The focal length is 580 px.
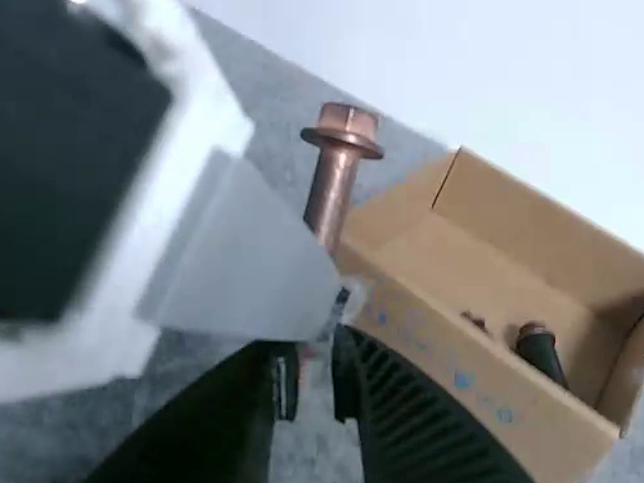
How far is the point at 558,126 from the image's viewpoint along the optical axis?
42.1cm

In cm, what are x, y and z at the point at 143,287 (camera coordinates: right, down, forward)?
(-2.1, 0.5, 7.1)

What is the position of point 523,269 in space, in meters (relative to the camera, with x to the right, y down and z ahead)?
(0.134, 0.018, 0.377)

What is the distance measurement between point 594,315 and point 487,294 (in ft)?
0.23

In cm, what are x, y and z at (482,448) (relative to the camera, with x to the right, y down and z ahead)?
(2.4, 3.1, 8.7)

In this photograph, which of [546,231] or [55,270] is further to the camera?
[546,231]

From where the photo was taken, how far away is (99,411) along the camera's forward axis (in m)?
0.23

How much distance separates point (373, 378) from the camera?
0.368 feet

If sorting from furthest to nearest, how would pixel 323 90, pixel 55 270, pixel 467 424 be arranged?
1. pixel 323 90
2. pixel 467 424
3. pixel 55 270

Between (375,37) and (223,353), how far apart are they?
31.1 cm

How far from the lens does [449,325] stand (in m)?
0.24

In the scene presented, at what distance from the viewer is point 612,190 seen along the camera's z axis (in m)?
0.42

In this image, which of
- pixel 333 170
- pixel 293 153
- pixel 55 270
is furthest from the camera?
pixel 293 153

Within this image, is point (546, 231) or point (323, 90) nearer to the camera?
point (546, 231)

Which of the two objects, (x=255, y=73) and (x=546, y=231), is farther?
(x=255, y=73)

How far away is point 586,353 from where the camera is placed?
1.089 ft

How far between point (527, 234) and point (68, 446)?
27.7cm

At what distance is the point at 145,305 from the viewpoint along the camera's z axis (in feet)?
0.23

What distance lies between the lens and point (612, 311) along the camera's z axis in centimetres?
35.5

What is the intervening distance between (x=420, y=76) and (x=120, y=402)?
1.116 feet

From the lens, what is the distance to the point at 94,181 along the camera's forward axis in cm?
6.3

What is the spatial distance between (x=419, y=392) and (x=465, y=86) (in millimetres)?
386
